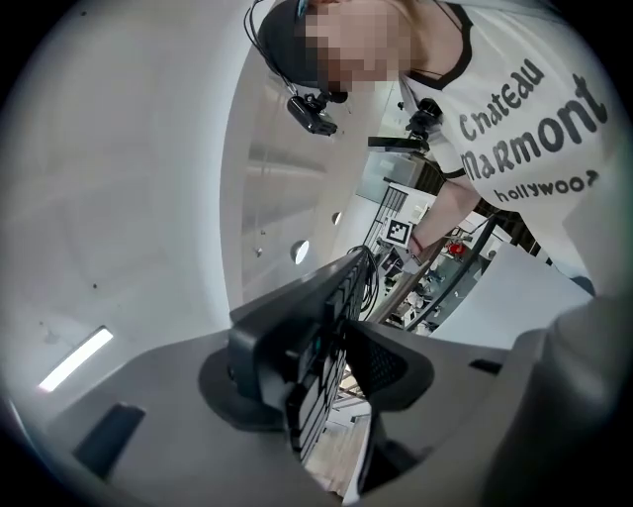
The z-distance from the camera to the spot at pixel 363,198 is 574.1 centimeters.
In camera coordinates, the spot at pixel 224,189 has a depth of 87.7 centimeters.
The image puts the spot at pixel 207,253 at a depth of 125.0 centimeters.
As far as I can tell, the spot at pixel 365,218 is 584.8 centimeters from the camera.
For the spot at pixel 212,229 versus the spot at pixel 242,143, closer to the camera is the spot at pixel 242,143.
